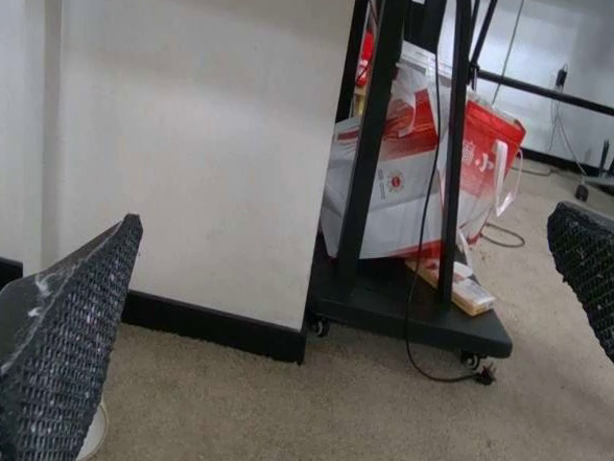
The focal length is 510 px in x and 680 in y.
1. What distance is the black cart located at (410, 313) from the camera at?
96.6 centimetres.
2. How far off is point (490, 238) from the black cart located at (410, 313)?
79.9 centimetres.
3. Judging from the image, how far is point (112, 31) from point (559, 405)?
97.3 centimetres.
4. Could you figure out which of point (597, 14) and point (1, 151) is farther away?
Point (597, 14).
